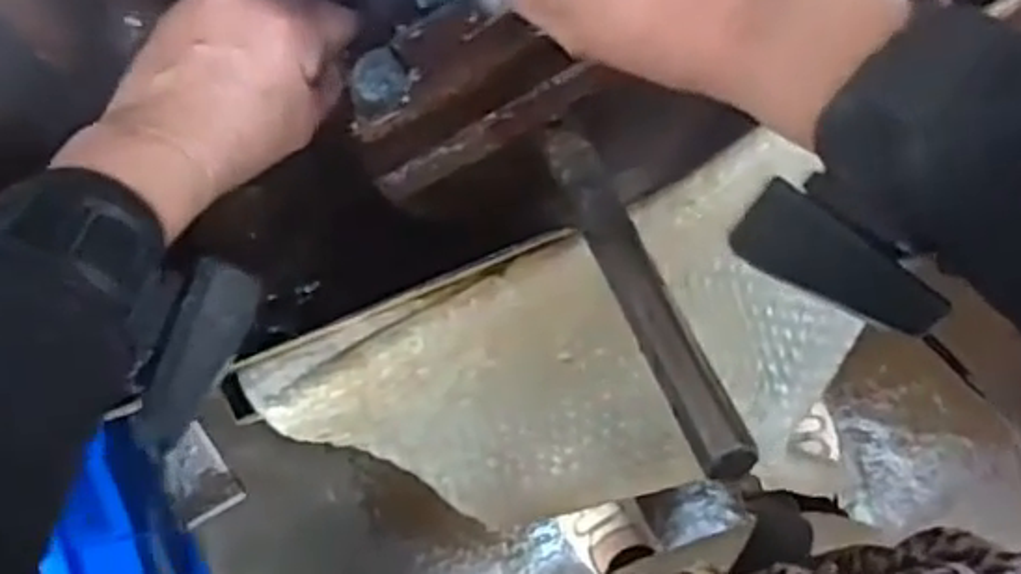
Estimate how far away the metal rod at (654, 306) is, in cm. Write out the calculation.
Opposite edges: (557, 122), (740, 478)
True size ≈ 14.8 cm
Apparent size = √((740 - 557)² + (478 - 122)²) = 400 px
Focal length ≈ 1050 px
Distance = focal length × true size / apparent size = 1050 × 14.8 / 400 = 38.9 cm
